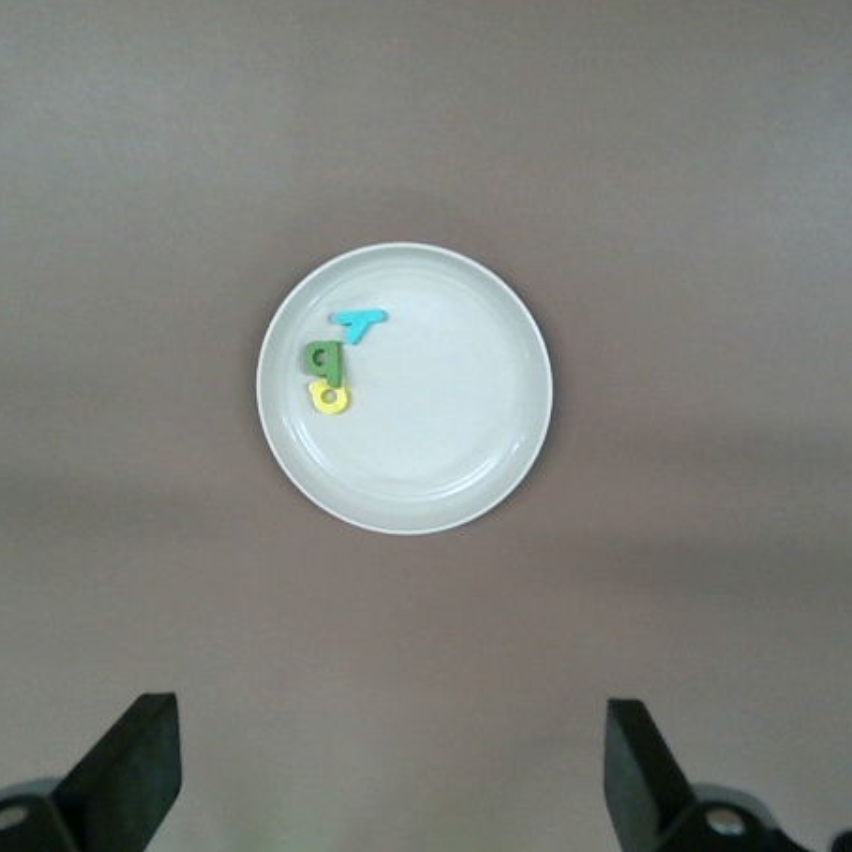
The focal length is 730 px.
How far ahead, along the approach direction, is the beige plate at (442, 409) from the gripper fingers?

The forward offset of the beige plate at (442, 409) from the gripper's fingertips along the gripper's pointing direction is 35 cm.

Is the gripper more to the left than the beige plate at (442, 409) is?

Yep

